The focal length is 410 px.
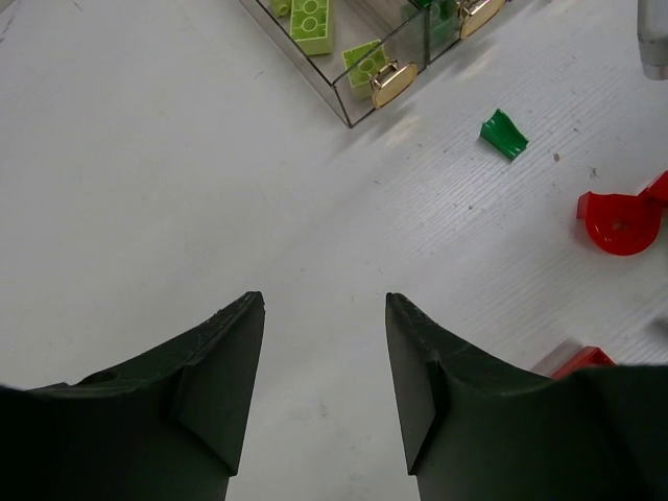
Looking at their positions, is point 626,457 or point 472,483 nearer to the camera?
point 626,457

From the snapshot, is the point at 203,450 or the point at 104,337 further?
the point at 104,337

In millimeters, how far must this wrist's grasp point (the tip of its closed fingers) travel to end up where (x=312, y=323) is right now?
168

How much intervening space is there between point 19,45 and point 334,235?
1.331ft

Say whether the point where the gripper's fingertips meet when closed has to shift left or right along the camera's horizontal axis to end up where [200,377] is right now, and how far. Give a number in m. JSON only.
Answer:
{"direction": "left", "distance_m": 0.023}

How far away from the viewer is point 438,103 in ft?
1.046

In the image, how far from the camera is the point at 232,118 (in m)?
0.357

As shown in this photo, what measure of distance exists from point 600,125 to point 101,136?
0.425 metres

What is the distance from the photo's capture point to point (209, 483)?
0.296ft

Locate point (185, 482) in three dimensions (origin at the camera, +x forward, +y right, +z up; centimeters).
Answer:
(7.8, -2.9, -4.4)

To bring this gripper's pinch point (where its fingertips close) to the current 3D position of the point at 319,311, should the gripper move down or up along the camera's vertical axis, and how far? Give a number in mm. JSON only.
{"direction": "down", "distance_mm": 26}

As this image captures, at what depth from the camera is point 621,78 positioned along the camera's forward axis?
29.2 centimetres

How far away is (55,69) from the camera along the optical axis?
0.411m

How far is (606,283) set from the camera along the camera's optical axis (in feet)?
0.898

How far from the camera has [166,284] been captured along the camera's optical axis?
346 millimetres

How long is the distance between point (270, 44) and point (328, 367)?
282mm

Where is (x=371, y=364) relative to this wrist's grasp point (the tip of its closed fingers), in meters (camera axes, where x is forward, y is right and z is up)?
(0.149, 0.031, -0.063)

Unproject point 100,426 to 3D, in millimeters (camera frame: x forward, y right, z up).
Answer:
(51, -30, -21)

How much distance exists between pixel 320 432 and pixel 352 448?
0.025 meters

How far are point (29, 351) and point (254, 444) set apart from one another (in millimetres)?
230

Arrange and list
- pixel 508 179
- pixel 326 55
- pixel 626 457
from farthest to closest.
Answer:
1. pixel 326 55
2. pixel 508 179
3. pixel 626 457

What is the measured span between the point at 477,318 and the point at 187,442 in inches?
9.71

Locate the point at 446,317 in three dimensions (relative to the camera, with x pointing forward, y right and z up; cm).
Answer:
(29.3, 7.8, -4.4)

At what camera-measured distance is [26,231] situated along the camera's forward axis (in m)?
0.387

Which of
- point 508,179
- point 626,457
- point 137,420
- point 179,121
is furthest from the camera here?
point 179,121

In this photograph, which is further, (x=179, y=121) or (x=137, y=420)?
(x=179, y=121)

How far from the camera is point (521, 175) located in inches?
11.69
